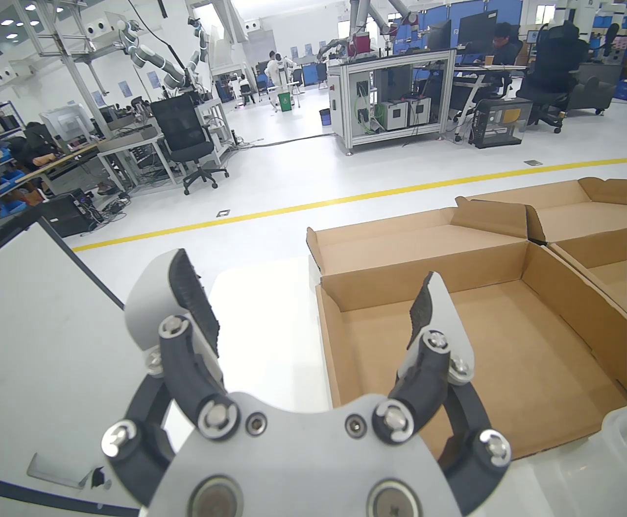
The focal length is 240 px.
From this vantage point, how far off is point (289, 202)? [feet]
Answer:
about 7 ft
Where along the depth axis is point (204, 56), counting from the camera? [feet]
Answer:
about 12 ft
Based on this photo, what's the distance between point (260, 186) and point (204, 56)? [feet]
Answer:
about 9 ft
